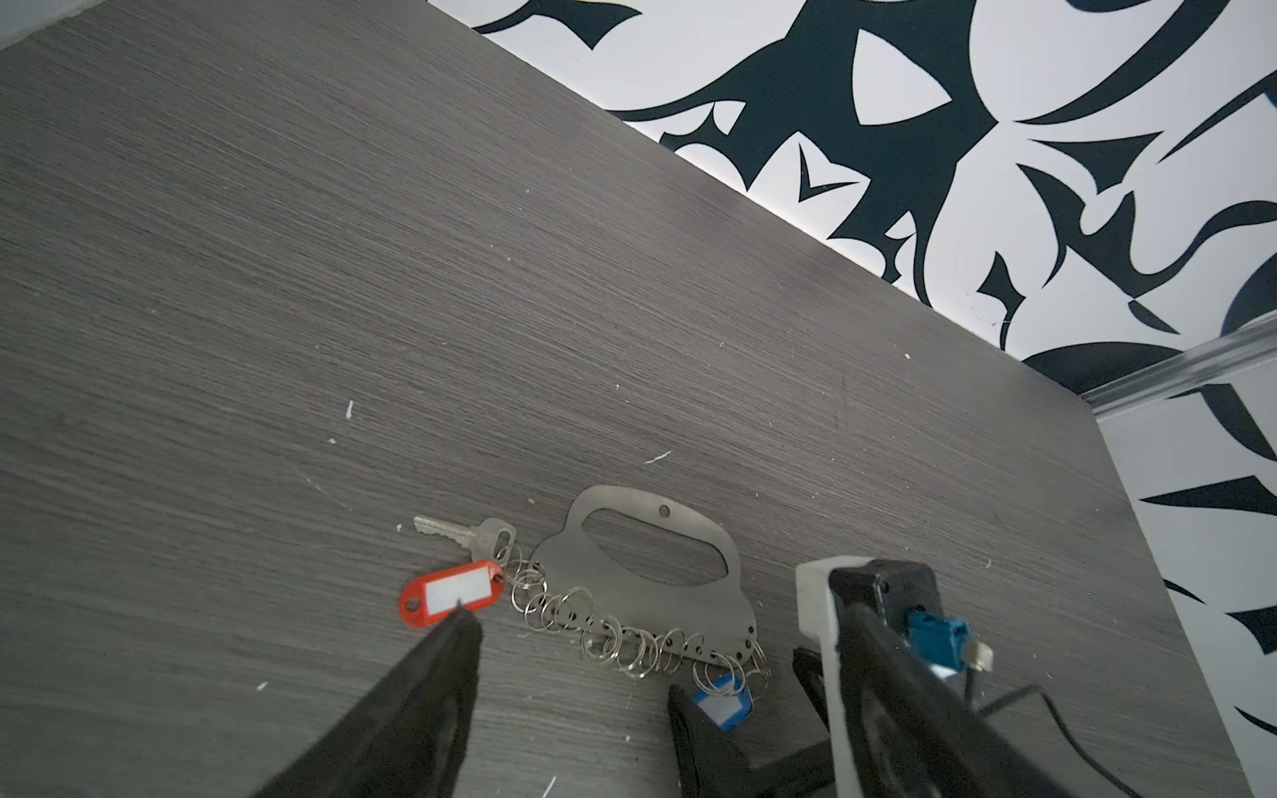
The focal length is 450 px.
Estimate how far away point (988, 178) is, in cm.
49.8
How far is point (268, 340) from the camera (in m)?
0.24
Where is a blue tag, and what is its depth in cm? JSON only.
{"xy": [722, 705], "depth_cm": 26.0}
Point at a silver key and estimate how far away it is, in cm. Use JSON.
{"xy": [463, 534], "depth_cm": 24.3}
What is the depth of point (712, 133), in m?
0.51
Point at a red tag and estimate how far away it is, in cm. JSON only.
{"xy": [453, 592], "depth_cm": 22.7}
